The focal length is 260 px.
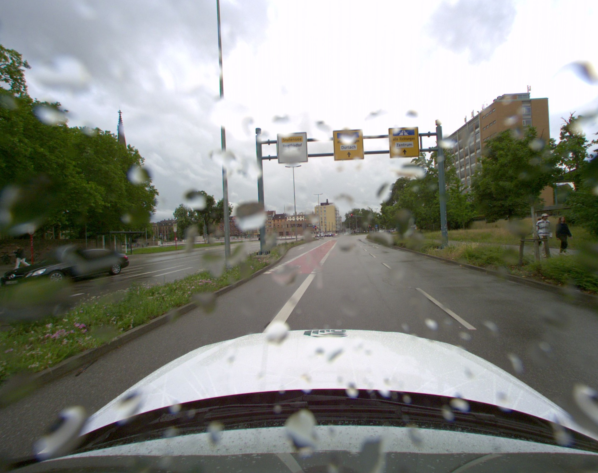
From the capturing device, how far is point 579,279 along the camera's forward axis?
524 centimetres

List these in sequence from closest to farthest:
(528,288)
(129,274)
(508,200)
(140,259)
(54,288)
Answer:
(528,288) < (508,200) < (54,288) < (129,274) < (140,259)

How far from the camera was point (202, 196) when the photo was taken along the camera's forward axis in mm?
53285

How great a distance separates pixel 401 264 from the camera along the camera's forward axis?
1183 centimetres

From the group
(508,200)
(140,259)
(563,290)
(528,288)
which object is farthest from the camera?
(140,259)

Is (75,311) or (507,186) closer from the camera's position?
(75,311)

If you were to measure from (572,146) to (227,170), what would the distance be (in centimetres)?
1121

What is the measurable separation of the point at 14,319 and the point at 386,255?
15678 mm

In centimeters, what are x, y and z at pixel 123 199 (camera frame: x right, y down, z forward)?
(-2461, -523, 3898)

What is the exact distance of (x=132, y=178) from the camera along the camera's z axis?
45093mm

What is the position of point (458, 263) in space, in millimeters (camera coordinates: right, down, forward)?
(6955, 1138, 10690)

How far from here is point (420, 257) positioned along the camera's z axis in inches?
576

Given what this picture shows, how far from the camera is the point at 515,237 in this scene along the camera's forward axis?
17.7m

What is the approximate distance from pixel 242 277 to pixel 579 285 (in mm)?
8724

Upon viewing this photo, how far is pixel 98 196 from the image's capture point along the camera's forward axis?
83.1ft

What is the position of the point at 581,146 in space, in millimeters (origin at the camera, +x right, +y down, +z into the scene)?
(7149, -2238, 5893)

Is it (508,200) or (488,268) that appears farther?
(488,268)

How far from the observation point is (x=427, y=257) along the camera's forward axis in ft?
46.8

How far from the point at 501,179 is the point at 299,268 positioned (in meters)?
8.21

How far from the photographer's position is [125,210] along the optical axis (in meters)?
35.5

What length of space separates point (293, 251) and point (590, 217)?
1998 centimetres

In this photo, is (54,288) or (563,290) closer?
(563,290)

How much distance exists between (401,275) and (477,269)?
317 centimetres
